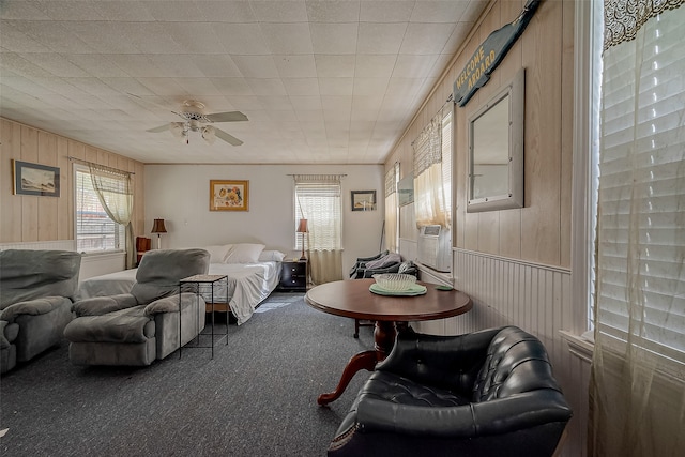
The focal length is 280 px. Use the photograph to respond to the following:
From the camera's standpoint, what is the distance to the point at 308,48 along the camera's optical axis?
2.03 metres

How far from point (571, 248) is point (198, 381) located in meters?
2.54

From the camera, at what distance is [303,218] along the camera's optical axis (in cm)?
547

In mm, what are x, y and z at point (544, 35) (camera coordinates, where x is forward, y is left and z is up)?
(1195, -864, 825)

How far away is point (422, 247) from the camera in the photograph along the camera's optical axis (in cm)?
287

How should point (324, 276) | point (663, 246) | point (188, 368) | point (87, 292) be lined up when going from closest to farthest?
point (663, 246) < point (188, 368) < point (87, 292) < point (324, 276)

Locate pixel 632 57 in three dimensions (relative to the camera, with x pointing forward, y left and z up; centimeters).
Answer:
(78, -81, 48)

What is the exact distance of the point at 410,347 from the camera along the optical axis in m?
1.36

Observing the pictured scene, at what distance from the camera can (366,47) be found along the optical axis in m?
2.02

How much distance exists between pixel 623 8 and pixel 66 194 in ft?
19.2

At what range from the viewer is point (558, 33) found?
43.8 inches

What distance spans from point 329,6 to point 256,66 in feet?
2.86

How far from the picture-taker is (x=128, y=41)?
6.39 feet

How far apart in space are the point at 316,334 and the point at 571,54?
3020 millimetres

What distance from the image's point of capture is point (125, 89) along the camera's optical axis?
2.62 m

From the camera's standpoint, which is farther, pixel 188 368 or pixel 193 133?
pixel 193 133

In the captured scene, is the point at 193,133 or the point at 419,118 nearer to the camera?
the point at 419,118

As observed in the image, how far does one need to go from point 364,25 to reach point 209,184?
470cm

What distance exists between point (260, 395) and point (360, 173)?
14.3 feet

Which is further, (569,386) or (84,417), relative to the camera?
(84,417)

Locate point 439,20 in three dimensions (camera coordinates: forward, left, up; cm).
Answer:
(177, -61, 131)

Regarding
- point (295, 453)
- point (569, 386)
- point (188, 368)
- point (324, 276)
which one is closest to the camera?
point (569, 386)

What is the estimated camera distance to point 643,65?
74 centimetres
